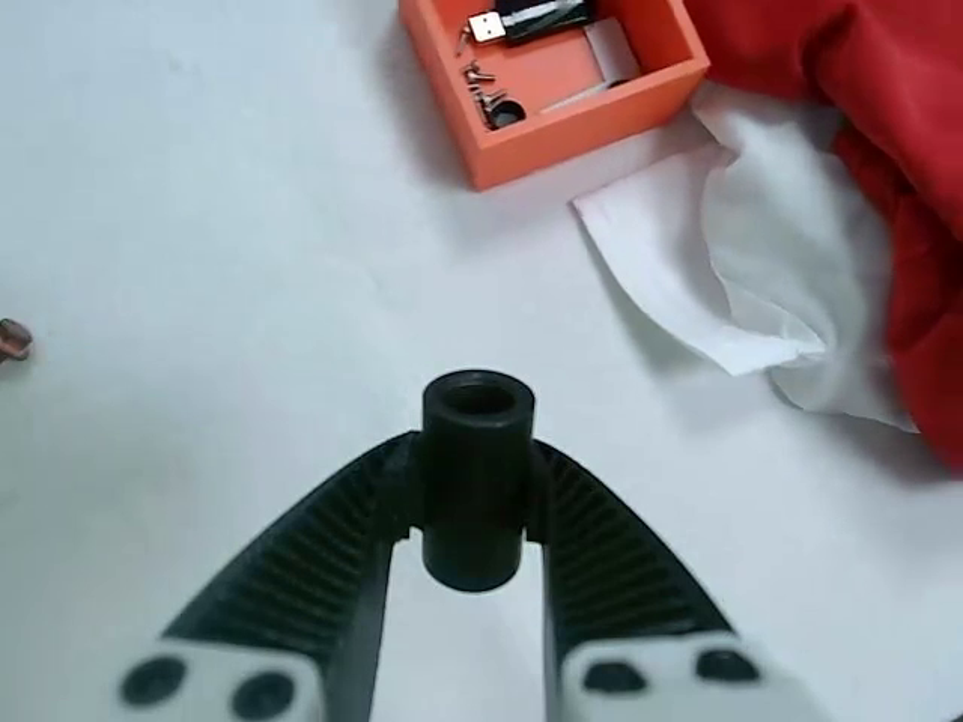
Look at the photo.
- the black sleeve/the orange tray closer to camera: The black sleeve
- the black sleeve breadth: 2.1 centimeters
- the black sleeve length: 4.6 centimeters
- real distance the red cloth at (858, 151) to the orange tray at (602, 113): 9.6 centimeters
